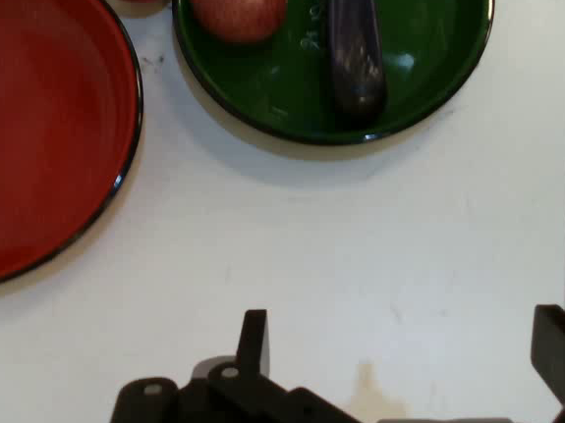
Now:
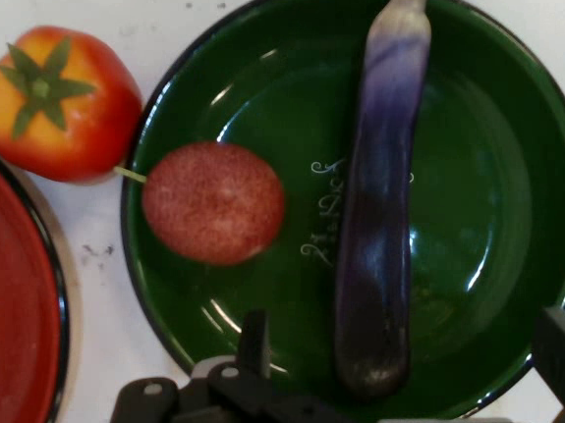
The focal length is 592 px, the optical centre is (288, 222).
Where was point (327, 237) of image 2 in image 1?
[318, 33]
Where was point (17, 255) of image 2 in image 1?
[93, 64]
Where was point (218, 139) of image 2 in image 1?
out of view
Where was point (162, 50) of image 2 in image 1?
out of view
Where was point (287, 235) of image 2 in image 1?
[290, 35]
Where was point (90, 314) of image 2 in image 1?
[149, 103]
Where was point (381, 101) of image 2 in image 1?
out of view
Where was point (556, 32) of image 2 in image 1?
out of view
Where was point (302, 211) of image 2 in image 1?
[299, 19]
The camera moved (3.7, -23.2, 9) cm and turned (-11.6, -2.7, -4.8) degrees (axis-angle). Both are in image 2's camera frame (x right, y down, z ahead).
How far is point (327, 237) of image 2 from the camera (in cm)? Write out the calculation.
Same point in image 1: (318, 33)
Lens distortion: small
With the camera's turn undone = (318, 33) rotated by (11.6, 2.7, 4.8) degrees = (373, -107)
Disparity in y = -107 − 237 = -344 px
Pixels from centre = -107 − 222 = -329 px
Depth = (focal length × move down − pixels from centre × move ahead) / disparity = (592 × (-23.2) − (-329) × 9) / (-344) = (-13734.4 − (-2961)) / (-344) = -10773.4 / (-344) = 31.3 cm
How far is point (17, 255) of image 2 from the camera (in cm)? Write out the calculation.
Same point in image 1: (93, 64)
Lens distortion: small
With the camera's turn undone = (93, 64) rotated by (11.6, 2.7, 4.8) degrees = (129, -86)
Disparity in y = -86 − 255 = -341 px
Pixels from centre = -86 − 222 = -308 px
Depth = (focal length × move down − pixels from centre × move ahead) / disparity = (592 × (-23.2) − (-308) × 9) / (-341) = (-13734.4 − (-2772)) / (-341) = -10962.4 / (-341) = 32.1 cm
